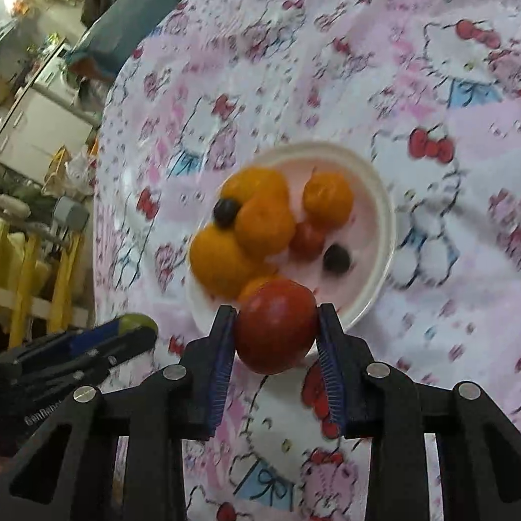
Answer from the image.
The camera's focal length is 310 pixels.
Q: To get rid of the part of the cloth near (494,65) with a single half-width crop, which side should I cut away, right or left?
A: right
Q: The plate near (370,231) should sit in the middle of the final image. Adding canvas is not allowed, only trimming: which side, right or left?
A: left
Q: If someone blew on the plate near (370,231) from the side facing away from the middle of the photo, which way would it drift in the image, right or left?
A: left
